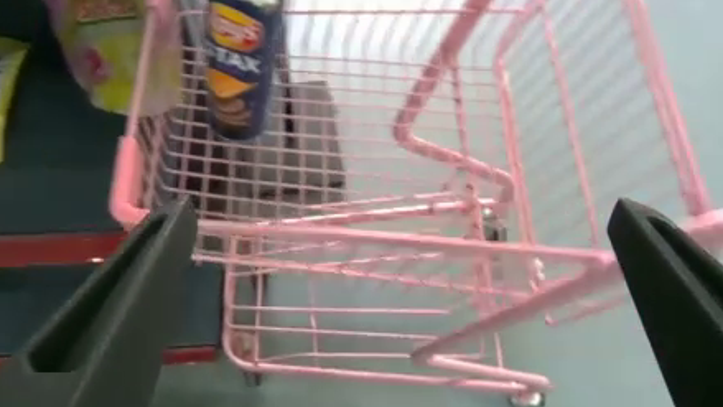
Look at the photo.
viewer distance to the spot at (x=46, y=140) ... 68.4cm
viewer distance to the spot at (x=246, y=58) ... 48.1cm
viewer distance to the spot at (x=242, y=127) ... 57.1cm
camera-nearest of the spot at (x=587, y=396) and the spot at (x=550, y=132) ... the spot at (x=587, y=396)
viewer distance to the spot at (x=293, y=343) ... 107.9cm
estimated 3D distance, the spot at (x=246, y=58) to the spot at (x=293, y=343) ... 72.6cm
